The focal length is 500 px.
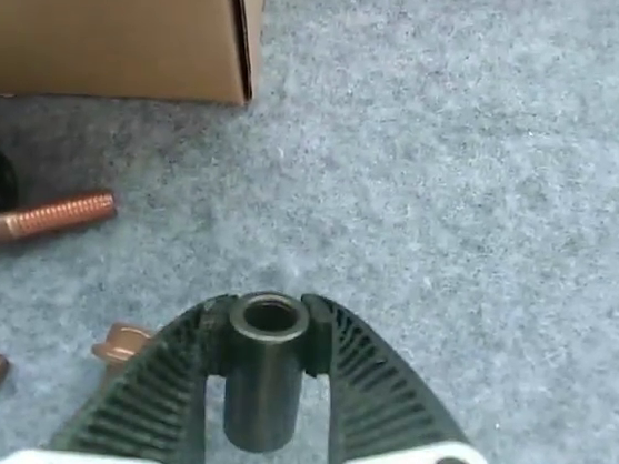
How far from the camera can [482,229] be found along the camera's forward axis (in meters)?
0.17

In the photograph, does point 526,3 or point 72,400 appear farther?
point 526,3

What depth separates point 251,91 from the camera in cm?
17.3

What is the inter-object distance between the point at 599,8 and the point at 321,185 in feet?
0.45

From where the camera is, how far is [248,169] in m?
0.17

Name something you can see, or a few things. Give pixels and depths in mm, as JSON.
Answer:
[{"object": "sleeve", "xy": [263, 392], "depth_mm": 112}, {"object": "cardboard box", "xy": [97, 30], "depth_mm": 139}]

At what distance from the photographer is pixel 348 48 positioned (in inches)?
7.34

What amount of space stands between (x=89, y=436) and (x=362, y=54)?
15.4 centimetres

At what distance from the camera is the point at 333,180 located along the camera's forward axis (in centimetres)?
17.1

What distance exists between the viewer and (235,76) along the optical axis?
6.27 inches

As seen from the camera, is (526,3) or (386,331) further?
(526,3)

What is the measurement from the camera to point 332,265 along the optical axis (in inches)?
6.36

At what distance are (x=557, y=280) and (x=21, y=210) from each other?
6.60 inches

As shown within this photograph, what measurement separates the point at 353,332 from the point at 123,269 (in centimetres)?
8.4

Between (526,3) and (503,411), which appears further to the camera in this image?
(526,3)

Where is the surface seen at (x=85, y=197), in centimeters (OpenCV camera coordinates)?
(-6.8, -1.1, 15.6)

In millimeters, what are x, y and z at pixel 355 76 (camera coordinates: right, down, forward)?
(17, -58, 183)

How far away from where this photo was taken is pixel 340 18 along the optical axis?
0.19 m
